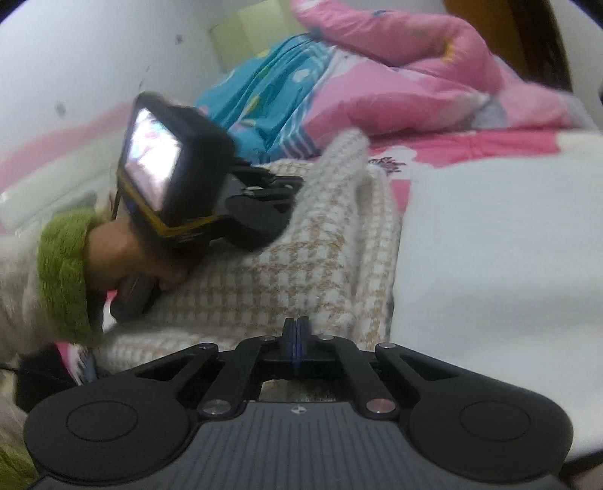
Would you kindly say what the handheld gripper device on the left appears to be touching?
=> A beige and white checked cloth.
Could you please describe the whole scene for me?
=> A person in a light sleeve with a fuzzy green cuff is using a black handheld gripper device on a beige and white checked cloth. Behind it are heaped pink and blue bedding and a pink sheet, with a plain white surface on the right. The dark jaws of the camera's own gripper fill the bottom of the view.
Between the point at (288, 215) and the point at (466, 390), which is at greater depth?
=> The point at (288, 215).
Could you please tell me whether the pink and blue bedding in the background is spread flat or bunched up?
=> The pink and blue bedding is bunched up in a heap.
